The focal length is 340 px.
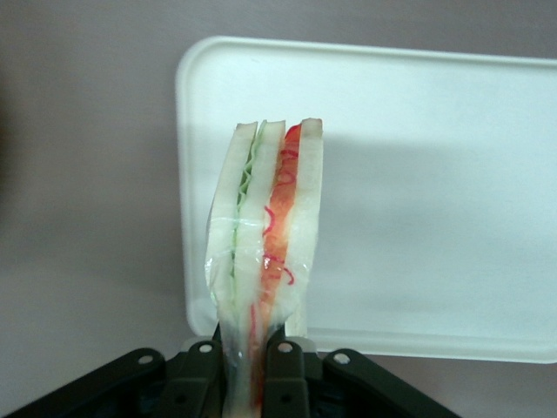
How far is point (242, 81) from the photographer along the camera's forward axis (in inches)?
9.73

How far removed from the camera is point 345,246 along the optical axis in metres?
0.294

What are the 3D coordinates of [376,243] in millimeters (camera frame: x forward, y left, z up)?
(292, -83, -26)

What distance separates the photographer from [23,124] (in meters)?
0.263

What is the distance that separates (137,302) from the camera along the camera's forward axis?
32.2cm

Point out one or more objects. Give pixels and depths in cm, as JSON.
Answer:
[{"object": "sandwich", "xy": [265, 252], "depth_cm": 13.7}]

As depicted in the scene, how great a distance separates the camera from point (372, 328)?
0.328 metres

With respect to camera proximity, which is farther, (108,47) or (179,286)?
(179,286)

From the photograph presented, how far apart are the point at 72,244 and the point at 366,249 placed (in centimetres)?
26.2

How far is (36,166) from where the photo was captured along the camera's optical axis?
27.5cm

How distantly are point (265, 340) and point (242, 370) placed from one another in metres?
0.013

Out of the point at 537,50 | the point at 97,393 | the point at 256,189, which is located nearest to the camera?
the point at 97,393

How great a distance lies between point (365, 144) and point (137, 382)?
22.0 cm

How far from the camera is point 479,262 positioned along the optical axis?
0.298 metres

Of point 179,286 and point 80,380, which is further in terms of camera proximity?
point 179,286

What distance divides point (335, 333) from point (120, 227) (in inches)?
8.79

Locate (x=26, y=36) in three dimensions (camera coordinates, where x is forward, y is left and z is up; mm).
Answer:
(241, 182, 127)

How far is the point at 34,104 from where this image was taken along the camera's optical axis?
0.257 metres
